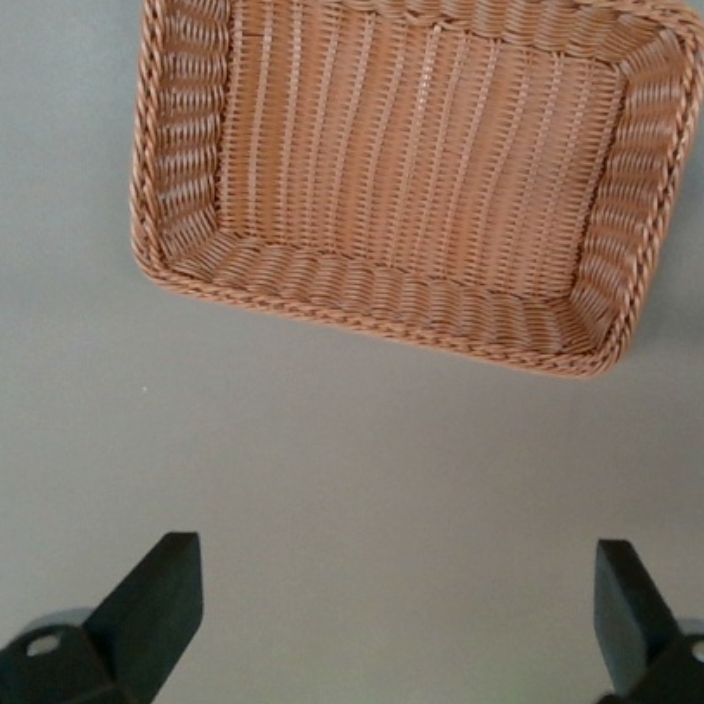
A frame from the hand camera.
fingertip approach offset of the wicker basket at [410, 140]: 32.4cm.
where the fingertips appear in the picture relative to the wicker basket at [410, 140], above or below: Below.
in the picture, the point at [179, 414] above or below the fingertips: Above.
